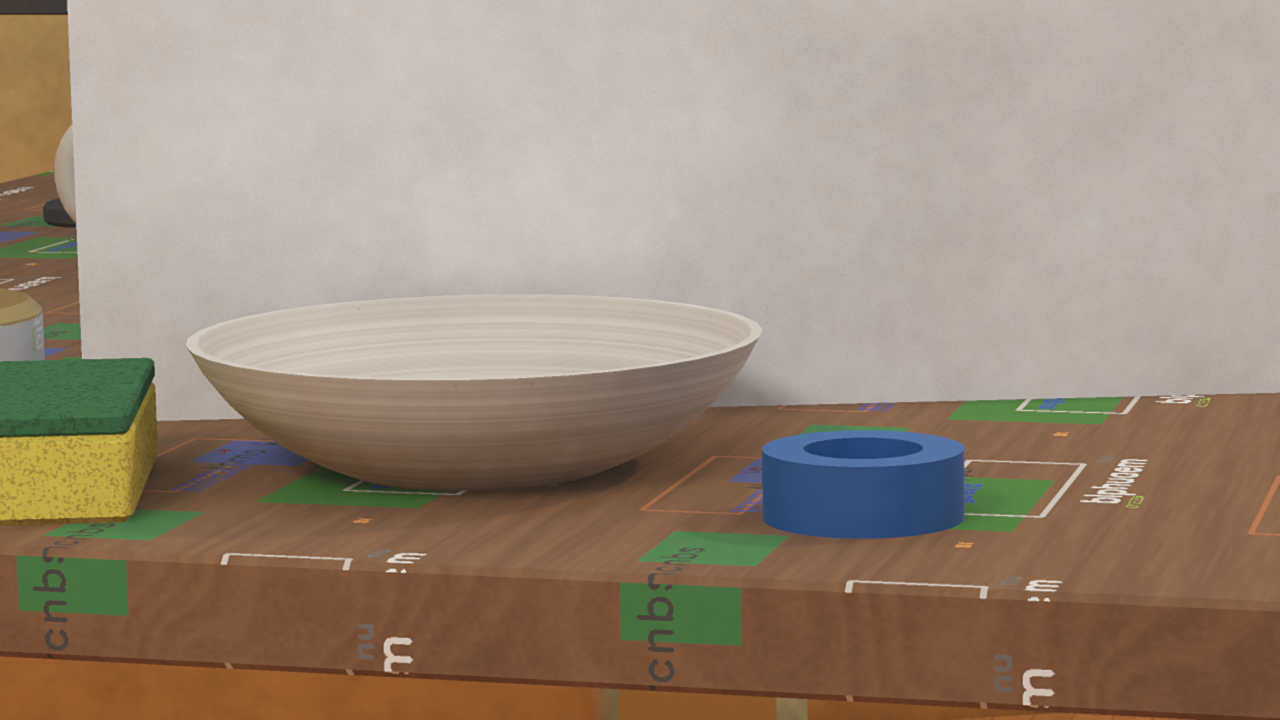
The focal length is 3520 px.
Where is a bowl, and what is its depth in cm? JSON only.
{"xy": [475, 412], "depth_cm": 94.4}
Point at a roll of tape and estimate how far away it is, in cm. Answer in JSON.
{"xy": [863, 484], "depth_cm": 91.2}
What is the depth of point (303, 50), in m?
1.094
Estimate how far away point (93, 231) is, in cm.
109.9
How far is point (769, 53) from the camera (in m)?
1.103
